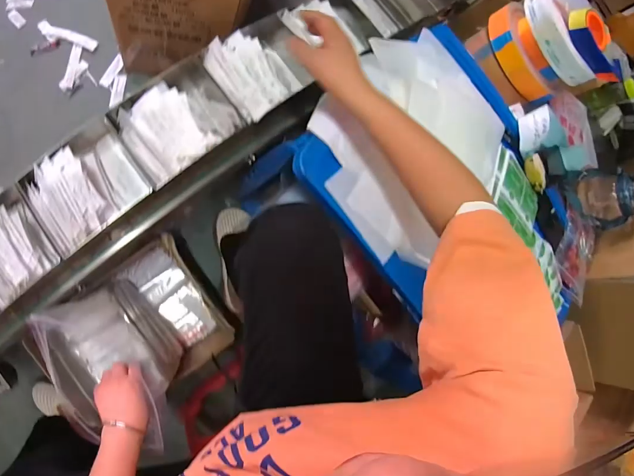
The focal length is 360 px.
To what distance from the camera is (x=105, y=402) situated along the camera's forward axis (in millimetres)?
382

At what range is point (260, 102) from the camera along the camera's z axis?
0.458 meters

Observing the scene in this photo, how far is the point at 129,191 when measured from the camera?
18.22 inches

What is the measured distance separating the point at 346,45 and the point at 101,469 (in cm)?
57.7

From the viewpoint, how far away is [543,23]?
50.0 cm

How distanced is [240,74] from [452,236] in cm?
33.7

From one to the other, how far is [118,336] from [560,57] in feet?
3.029

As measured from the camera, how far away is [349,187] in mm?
452

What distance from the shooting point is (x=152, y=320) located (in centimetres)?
64.0

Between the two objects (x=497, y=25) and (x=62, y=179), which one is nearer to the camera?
(x=62, y=179)

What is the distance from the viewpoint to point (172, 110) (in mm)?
429

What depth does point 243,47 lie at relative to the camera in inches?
17.96

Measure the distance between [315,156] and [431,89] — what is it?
225 mm

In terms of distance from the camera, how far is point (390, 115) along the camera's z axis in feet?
1.176

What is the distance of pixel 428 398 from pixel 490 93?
589mm

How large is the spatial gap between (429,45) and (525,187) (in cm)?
30.6

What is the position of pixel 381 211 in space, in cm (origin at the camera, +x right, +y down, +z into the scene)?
(8.4, -3.4, 46.6)

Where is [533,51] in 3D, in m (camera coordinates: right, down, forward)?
(0.501, -0.387, 0.617)

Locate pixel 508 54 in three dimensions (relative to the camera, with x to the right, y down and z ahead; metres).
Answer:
(0.425, -0.368, 0.620)
